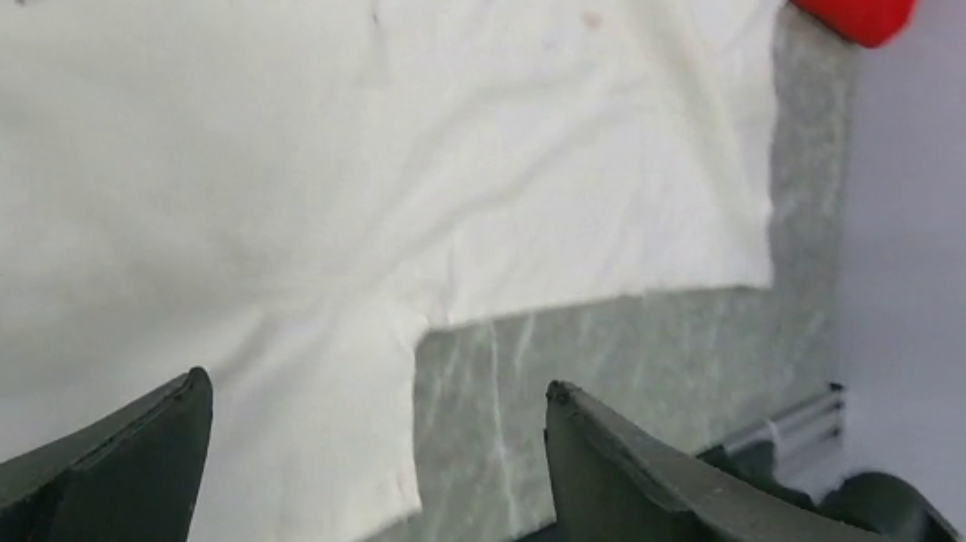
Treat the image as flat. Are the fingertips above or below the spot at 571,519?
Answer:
above
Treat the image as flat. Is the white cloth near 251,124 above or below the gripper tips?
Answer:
above
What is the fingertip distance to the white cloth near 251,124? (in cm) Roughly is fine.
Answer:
16
